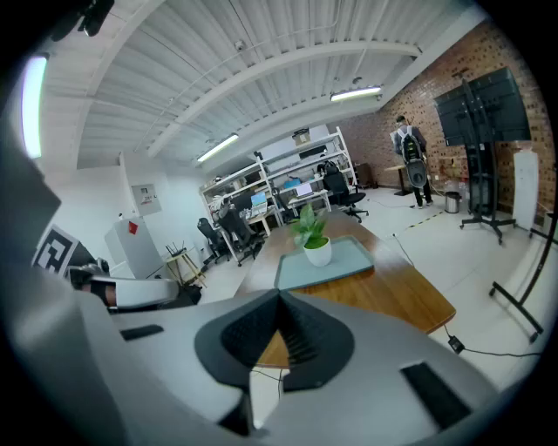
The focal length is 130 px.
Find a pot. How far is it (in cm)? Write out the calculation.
Pixel: (320, 256)
Opposite edges: (308, 258), (331, 250)
Apparent span = sqrt((331 - 308)**2 + (258 - 250)**2) = 24 px
Actual span ~ 8.4 cm
Depth = focal length * actual span / apparent span = 130 * 8.4 / 24 = 45.5 cm
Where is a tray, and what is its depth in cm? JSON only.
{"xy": [351, 259], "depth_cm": 42.5}
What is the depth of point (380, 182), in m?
4.03
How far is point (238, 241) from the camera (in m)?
2.23
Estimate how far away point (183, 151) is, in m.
2.65
